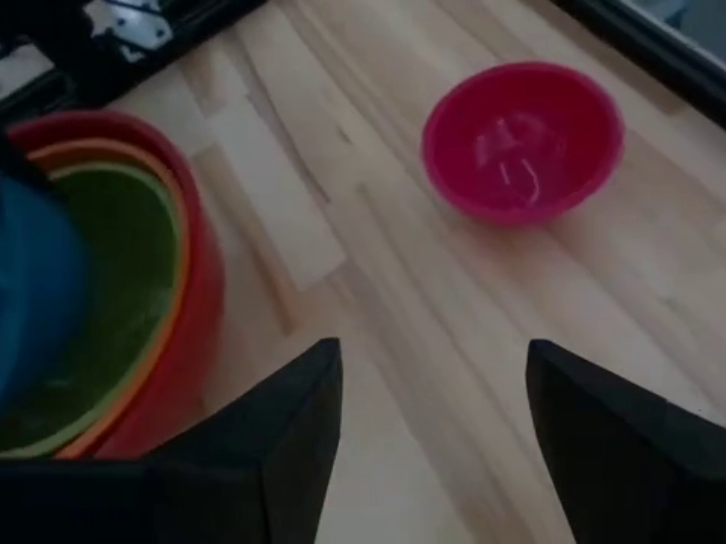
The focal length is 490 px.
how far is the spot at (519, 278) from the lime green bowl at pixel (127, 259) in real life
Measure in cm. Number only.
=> 24.7
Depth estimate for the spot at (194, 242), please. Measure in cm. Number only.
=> 25.8
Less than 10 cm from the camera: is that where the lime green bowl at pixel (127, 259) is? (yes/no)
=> no
